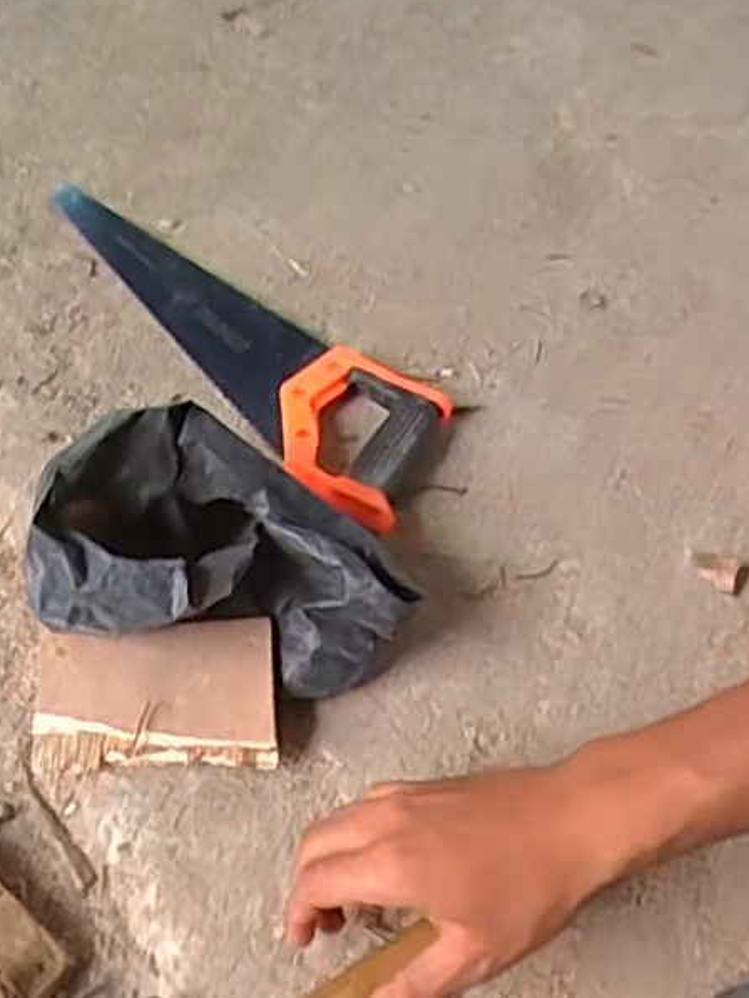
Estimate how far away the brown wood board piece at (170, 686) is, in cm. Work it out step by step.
Endpoints: (33, 699), (275, 696)
Actual size ≈ 13.2 cm
Size in pixels = √((275 − 33)² + (699 − 696)²) = 242 px
Focal length ≈ 1020 px
Distance = focal length × actual size / size in pixels = 1020 × 13.2 / 242 = 55.6 cm
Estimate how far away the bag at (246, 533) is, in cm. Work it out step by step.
Endpoints: (36, 491), (420, 597)
Actual size ≈ 22.0 cm
Size in pixels = √((420 − 36)² + (597 − 491)²) = 398 px
Distance = focal length × actual size / size in pixels = 1020 × 22.0 / 398 = 56.4 cm
